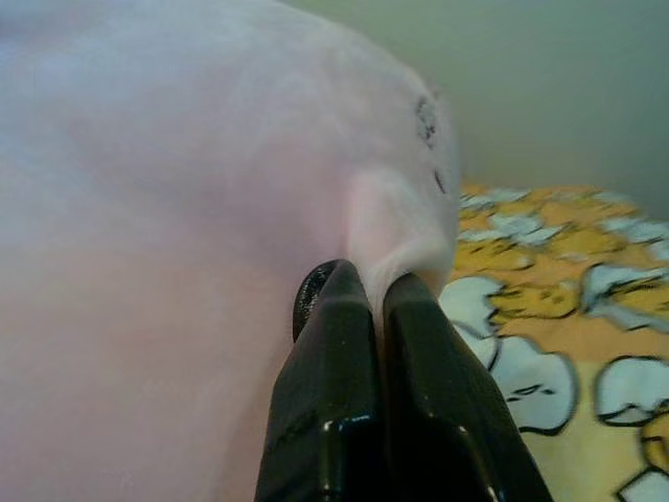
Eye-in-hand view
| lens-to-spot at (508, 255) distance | 70.3 centimeters |
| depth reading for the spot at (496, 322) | 49.2 centimeters |
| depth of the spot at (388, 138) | 13.4 centimeters |
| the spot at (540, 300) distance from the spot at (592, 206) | 51.8 centimeters |
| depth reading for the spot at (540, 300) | 54.0 centimeters |
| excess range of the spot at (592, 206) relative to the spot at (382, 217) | 82.5 centimeters |
